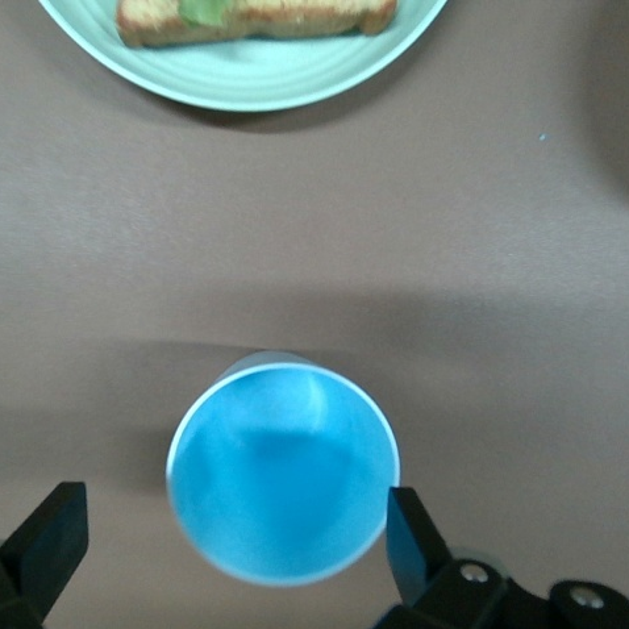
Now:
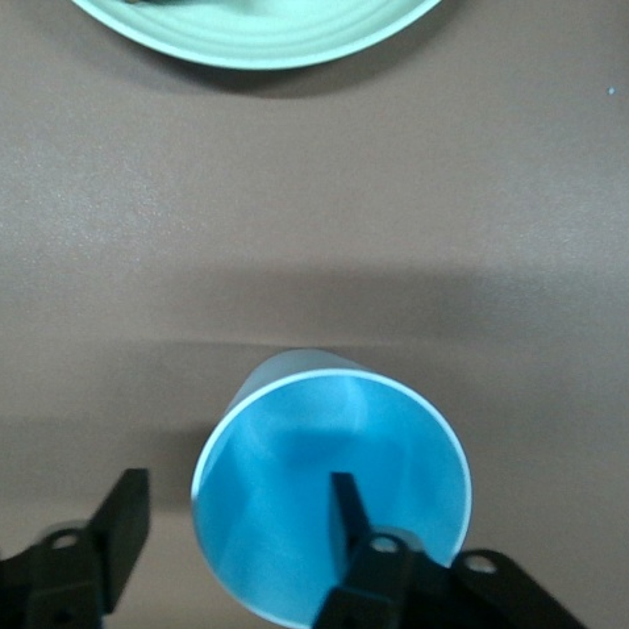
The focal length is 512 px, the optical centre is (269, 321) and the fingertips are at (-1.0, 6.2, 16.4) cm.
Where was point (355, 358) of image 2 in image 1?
[319, 361]
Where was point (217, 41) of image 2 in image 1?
[205, 83]
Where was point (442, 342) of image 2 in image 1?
[395, 349]
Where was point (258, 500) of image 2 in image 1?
[227, 479]
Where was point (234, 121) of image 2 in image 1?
[219, 151]
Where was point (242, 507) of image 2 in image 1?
[211, 481]
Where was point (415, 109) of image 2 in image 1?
[375, 146]
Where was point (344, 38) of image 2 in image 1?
[315, 85]
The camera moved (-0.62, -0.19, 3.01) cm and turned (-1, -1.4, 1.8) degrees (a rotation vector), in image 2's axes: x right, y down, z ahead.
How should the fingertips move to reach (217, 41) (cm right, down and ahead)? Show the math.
Same point in image 1: (205, 83)
Lens distortion: small
With the camera's turn undone = (205, 83) rotated by (1, 1.4, -1.8) degrees = (210, 75)
Shift in y = 75 - 41 = 34 px
Pixels from centre = 75 - 321 = -246 px
Depth = (focal length * move down - pixels from centre * move ahead) / shift = (512 * (-0.19) - (-246) * 3.01) / 34 = (-97.28 - (-740.46)) / 34 = 643.18 / 34 = 18.9 cm
Right of the camera = (x - centre x) * depth / focal length = (217 - 269) * 18.9 / 512 = -1.9 cm
Down from the camera = (y - centre y) * depth / focal length = (41 - 321) * 18.9 / 512 = -10.3 cm
Offset = (right, down, depth) - fingertips = (-1.9, -10.3, 18.9) - (-1.0, 6.2, 16.4) = (-0.9, -16.5, 2.5) cm
Between the fingers? no
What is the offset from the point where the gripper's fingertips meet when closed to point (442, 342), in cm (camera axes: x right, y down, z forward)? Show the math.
Same point in image 1: (395, 349)
Lens distortion: small
With the camera's turn undone = (395, 349) rotated by (1, 1.4, -1.8) degrees = (409, 336)
Shift in x = 409 - 442 = -33 px
Pixels from centre = 409 - 269 = 140 px
Depth = (focal length * move right - pixels from centre * move ahead) / shift = (512 * (-0.62) - 140 * 3.01) / (-33) = (-317.44 - 421.4) / (-33) = -738.84 / (-33) = 22.4 cm
Right of the camera = (x - centre x) * depth / focal length = (442 - 269) * 22.4 / 512 = 7.6 cm
Down from the camera = (y - centre y) * depth / focal length = (342 - 321) * 22.4 / 512 = 0.9 cm
Offset = (right, down, depth) - fingertips = (7.6, 0.9, 22.4) - (-1.0, 6.2, 16.4) = (8.6, -5.3, 6.0) cm
Between the fingers? no
